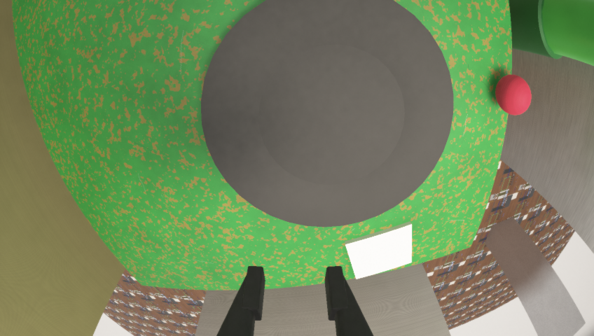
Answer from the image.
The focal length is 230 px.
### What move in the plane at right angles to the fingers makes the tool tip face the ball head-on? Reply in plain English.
Slide 210 millimeters to the right and 89 millimeters up.

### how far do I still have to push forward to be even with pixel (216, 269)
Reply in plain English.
That'd be 133 millimeters.

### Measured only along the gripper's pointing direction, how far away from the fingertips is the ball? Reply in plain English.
Looks like 94 millimeters.

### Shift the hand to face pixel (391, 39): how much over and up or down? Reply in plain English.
Adjust 78 millimeters to the right and 114 millimeters up.

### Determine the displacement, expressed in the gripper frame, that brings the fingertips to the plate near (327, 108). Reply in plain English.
About 28 millimeters to the right, 49 millimeters up and 126 millimeters forward.

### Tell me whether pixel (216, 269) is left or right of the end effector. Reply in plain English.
Should be left.

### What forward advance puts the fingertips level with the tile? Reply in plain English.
Around 126 millimeters to go.

